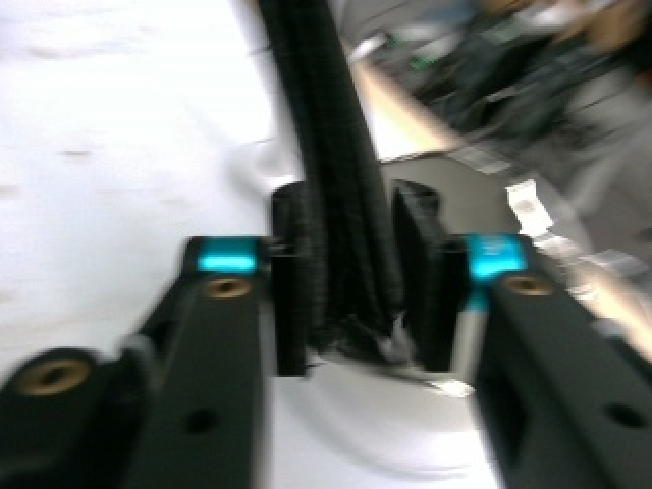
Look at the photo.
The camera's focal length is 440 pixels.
**Question:** What's the depth to point (644, 314) (centimeters)?
**Answer:** 35.6

**Question:** Is the separation between point (172, 70) and the camera under 20 cm? Yes or no?
**Answer:** No.

**Question:** I want to know how far point (41, 147) is from the camera. Measure in centimeters.
**Answer:** 29.0

**Question:** please estimate depth for point (547, 60)
Measure in centimeters.
**Answer:** 140.9

**Question:** How far off is point (147, 127) from whoever took this picture (centimeters)?
**Answer:** 32.6

